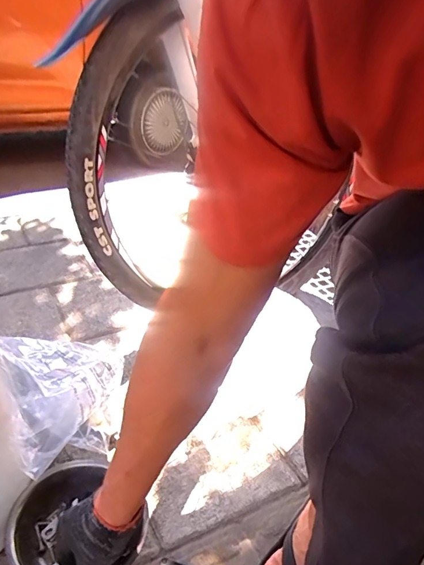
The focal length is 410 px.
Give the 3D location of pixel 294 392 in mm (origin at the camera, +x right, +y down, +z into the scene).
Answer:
(163, 228, 810)

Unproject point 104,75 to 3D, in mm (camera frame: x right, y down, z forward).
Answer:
(-171, -312, 683)

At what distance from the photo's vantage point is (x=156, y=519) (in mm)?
565

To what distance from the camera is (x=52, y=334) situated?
2.927 feet

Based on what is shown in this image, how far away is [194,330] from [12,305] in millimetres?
794

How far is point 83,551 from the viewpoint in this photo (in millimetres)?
421

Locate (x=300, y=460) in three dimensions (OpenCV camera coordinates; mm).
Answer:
(150, 309, 674)

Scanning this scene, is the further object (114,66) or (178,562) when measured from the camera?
(114,66)

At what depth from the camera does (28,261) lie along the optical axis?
3.761 feet

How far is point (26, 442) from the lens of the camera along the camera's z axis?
0.514 m

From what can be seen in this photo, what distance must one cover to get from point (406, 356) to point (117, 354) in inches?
30.18

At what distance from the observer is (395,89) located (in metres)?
0.195

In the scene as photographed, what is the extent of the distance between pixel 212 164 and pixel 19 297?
2.894 ft

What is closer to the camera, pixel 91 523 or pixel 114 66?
pixel 91 523

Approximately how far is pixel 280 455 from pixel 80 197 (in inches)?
22.48

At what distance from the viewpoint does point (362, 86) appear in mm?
194

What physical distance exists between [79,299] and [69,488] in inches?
21.19

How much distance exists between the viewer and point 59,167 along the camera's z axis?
8.571ft

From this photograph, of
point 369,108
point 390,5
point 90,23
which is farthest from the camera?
point 90,23

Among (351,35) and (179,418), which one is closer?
(351,35)

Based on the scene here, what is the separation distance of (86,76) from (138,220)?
1.419m

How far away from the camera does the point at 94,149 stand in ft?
2.369

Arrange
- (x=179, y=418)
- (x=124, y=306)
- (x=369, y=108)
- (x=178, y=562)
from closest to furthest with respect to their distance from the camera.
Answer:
(x=369, y=108) < (x=179, y=418) < (x=178, y=562) < (x=124, y=306)
